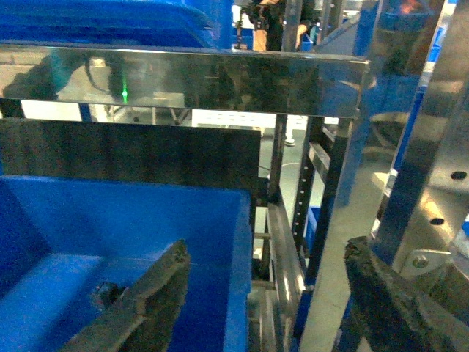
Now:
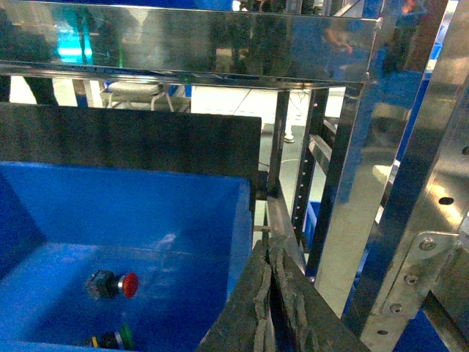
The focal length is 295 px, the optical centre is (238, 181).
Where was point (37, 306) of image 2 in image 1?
[43, 317]
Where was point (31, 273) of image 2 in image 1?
[37, 284]
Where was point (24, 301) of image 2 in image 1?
[31, 312]
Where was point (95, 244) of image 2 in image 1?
[99, 255]
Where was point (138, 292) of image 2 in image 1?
hidden
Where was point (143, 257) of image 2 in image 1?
[146, 267]
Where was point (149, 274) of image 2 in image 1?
hidden
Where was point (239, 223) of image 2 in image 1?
[239, 237]
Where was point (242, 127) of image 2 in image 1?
[242, 141]
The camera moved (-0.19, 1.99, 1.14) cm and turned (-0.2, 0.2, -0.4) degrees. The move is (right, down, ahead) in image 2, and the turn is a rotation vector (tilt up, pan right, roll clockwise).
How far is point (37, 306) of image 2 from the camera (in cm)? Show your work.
In image 1: (43, 317)
Lens distortion: small
Corrected for the turn = (43, 317) rotated by (0.2, -0.2, 0.4) degrees = (41, 315)
Disparity in y = 315 − 306 = 9 px, too small to triangulate
Depth by eye ≈ 45.2 cm
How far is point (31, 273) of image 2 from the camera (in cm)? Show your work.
In image 1: (37, 284)
Lens distortion: small
Corrected for the turn = (37, 284) rotated by (0.2, -0.2, 0.4) degrees = (35, 282)
Disparity in y = 282 − 273 = 9 px, too small to triangulate
Depth by eye ≈ 50.9 cm
